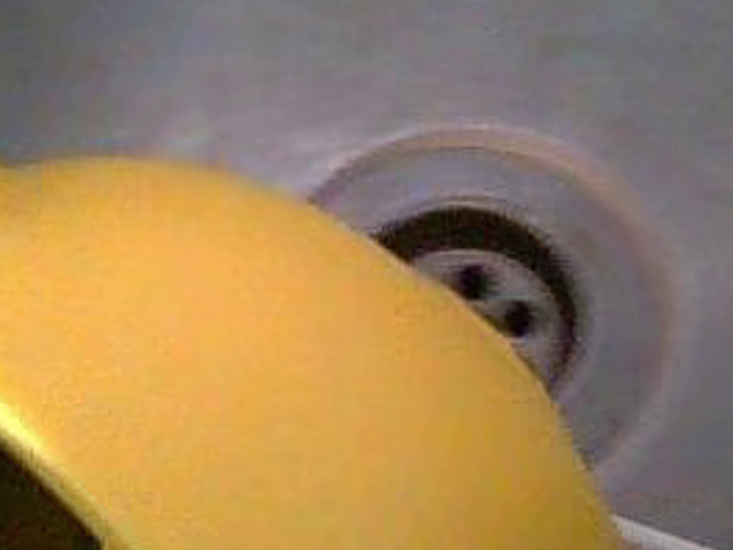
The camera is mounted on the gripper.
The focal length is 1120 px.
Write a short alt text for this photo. A blurry close-up of a smooth yellow object in a grey sink, partly covering the drain.
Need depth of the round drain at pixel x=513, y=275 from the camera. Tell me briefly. The camera is separated from the round drain at pixel x=513, y=275 by 22.9 centimeters.
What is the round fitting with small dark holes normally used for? It lets water run out of the sink while holding back larger scraps.
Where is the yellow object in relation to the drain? It is in front of the drain and hides part of it from view.
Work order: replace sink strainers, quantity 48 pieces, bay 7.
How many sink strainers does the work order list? 48 pieces
